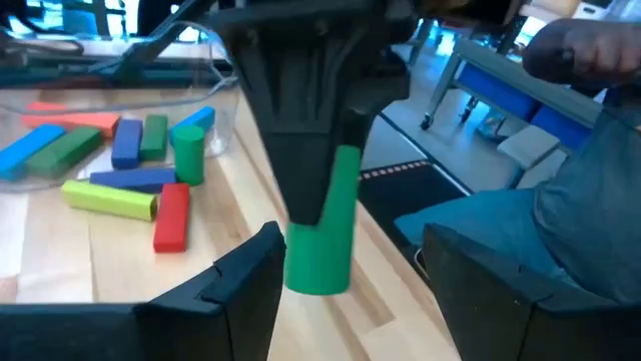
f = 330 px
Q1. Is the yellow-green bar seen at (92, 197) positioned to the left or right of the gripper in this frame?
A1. Left!

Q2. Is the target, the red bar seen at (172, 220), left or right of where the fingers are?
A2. Confirmed: left.

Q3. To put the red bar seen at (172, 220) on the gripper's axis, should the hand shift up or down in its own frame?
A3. Move the gripper down.

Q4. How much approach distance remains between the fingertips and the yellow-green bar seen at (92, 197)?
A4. About 16.5cm along the axis.

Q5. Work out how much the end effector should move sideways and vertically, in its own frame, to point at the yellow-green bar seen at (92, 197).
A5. It's 21.4cm left and 5.2cm down.

